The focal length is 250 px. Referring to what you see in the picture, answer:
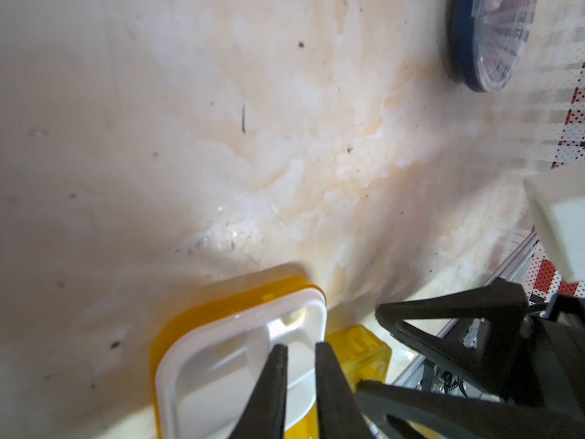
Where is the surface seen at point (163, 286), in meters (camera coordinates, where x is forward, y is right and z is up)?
(0.081, -0.041, -0.020)

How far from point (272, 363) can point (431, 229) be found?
0.157m

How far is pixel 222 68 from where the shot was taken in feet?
0.240

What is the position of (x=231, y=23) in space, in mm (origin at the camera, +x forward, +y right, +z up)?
(71, -17, 53)

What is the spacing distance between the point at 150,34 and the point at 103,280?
0.205ft

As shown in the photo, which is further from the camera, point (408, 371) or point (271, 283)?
point (408, 371)

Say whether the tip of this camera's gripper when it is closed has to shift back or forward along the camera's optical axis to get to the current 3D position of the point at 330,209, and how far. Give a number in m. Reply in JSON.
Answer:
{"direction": "forward", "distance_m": 0.020}

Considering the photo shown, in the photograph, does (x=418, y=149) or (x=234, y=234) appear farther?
(x=418, y=149)

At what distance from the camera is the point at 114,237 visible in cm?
7.0

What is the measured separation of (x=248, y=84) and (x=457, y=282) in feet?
0.910

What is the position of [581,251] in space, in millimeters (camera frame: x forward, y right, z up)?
(77, 93, -10)

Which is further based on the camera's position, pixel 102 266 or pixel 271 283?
pixel 271 283

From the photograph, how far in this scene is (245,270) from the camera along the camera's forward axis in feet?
0.320

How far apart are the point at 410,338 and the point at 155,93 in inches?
7.28

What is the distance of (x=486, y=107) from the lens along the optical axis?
0.602 ft

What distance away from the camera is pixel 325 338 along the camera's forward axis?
14.1cm

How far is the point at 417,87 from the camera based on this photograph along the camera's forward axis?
129mm

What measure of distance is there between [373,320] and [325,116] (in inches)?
5.22

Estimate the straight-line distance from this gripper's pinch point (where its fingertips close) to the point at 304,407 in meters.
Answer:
0.043

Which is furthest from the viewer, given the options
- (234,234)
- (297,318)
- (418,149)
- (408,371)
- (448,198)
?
(408,371)

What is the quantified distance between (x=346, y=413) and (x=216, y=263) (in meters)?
0.058

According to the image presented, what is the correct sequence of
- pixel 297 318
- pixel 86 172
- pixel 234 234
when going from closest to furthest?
pixel 86 172 < pixel 234 234 < pixel 297 318

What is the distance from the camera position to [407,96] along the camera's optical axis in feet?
0.412

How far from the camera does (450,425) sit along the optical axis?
9.8 cm

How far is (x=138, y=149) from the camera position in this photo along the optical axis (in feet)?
0.220

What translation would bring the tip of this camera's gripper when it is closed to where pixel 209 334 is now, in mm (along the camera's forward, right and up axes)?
(-10, -31, 13)

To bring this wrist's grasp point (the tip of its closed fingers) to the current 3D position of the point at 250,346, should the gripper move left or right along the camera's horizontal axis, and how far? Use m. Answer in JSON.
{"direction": "left", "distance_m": 0.020}
